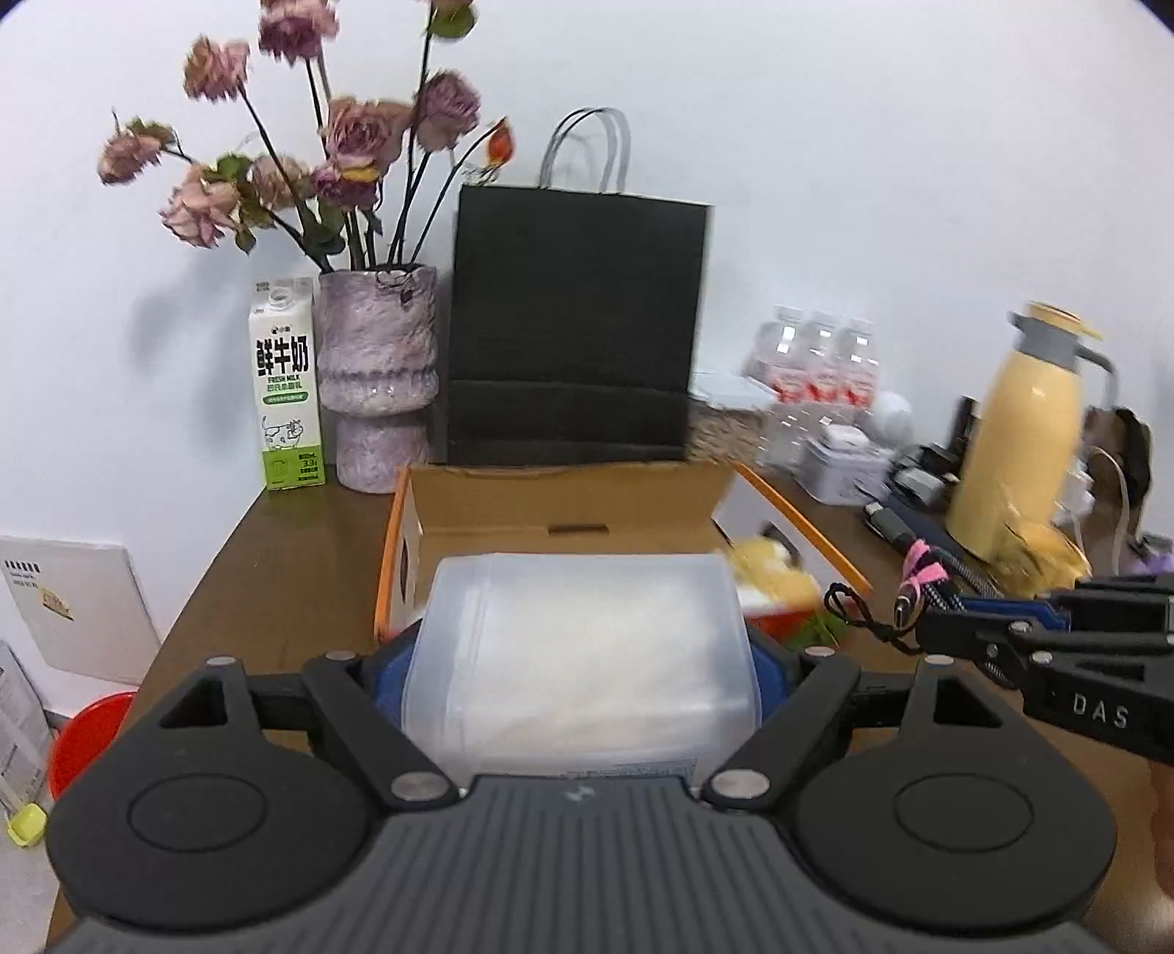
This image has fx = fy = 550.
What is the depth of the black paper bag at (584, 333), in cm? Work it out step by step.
Actual size ≈ 24.5 cm
Opposite edges: (447, 322), (695, 342)
Size in the image = sqrt((695 - 447)^2 + (342 - 322)^2) = 249 px
Depth = focal length * actual size / size in the image = 550 * 24.5 / 249 = 54.1 cm
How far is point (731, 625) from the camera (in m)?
0.123
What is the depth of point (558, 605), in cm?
12.9
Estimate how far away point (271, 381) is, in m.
0.494
